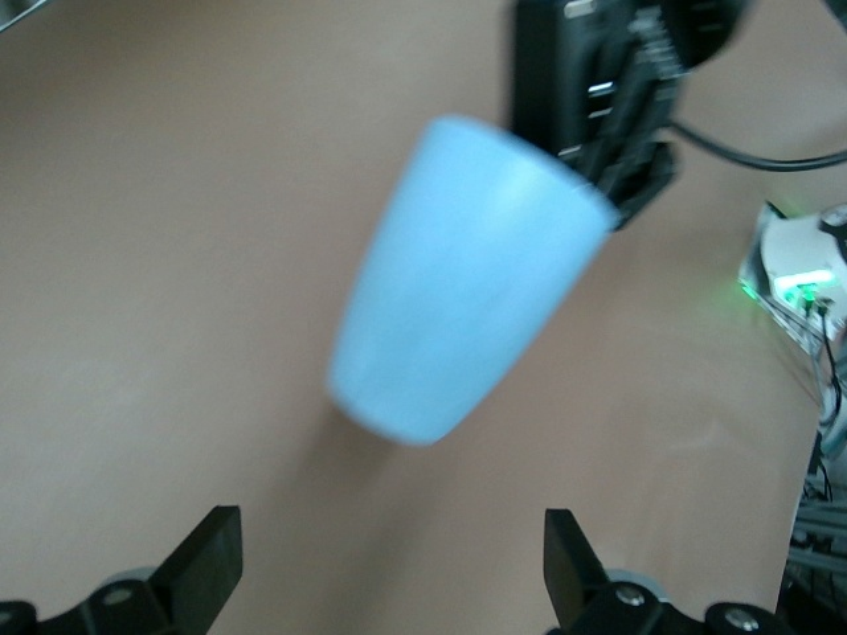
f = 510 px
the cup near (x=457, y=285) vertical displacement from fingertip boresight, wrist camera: up by 0.073 m
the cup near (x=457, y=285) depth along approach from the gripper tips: 0.061 m
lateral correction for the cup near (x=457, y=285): right
